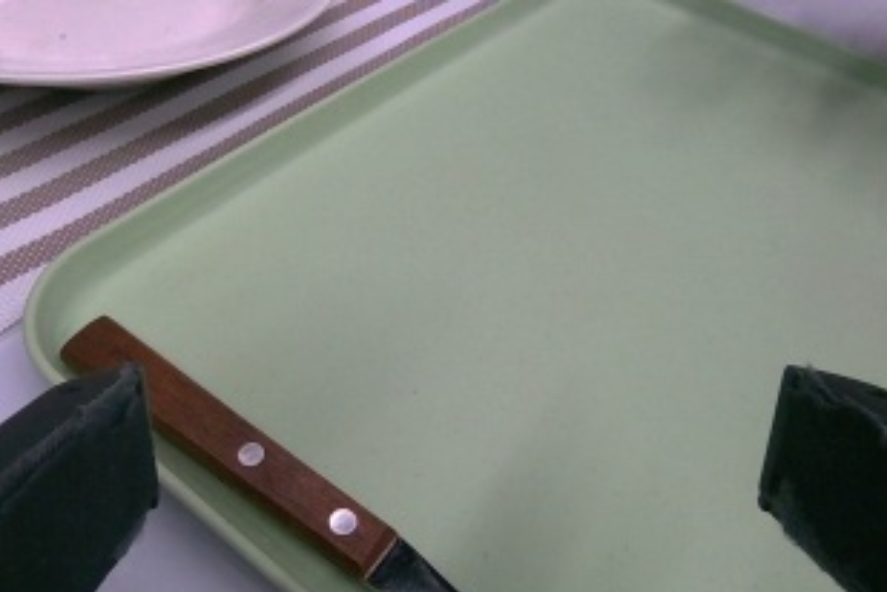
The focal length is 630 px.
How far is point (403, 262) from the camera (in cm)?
20.7
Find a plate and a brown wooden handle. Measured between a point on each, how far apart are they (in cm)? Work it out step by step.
Plate: pixel (1, 41), depth: about 24.9 cm
Brown wooden handle: pixel (196, 423), depth: about 15.5 cm
Difference across the image: about 18.0 cm
Depth difference = 24.9 - 15.5 = 9.4 cm
Total distance = sqrt(difference across the image^2 + depth difference^2) = sqrt(18.0^2 + 9.4^2) = 20.3 cm
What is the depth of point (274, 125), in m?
0.249
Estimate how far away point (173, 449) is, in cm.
15.8
